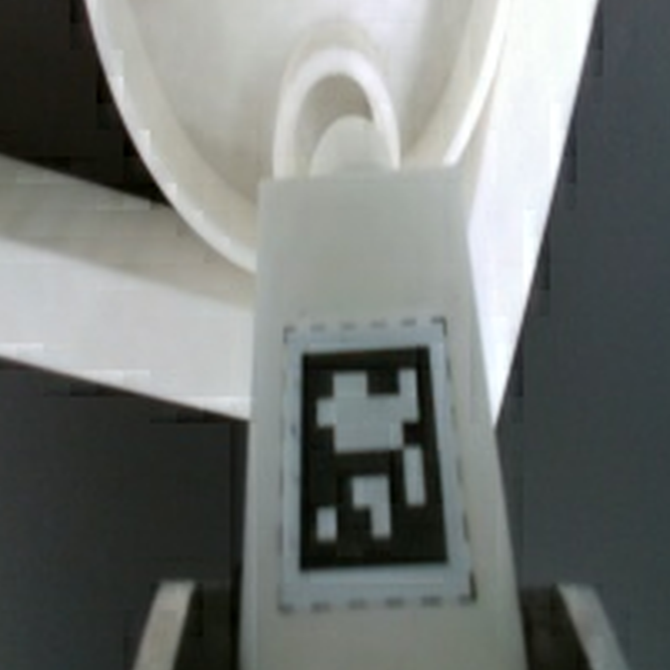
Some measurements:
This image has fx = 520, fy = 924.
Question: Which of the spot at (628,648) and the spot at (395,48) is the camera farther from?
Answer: The spot at (628,648)

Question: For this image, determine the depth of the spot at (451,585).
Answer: 69 mm

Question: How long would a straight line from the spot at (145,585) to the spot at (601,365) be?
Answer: 178 mm

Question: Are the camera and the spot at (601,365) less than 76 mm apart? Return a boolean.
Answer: False

